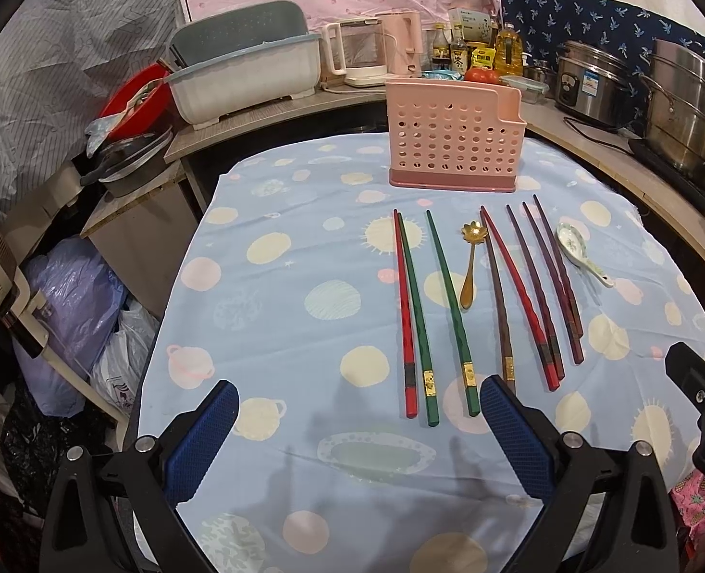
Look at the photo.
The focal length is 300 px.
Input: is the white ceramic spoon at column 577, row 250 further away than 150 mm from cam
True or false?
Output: True.
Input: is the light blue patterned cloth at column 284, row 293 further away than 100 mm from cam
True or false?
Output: True.
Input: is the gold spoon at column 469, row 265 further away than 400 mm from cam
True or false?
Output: False.
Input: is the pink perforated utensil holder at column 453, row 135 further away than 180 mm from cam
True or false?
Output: True.
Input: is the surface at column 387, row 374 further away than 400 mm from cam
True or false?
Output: False.
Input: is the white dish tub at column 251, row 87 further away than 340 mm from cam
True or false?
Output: True.
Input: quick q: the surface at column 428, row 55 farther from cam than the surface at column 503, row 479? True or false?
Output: True.
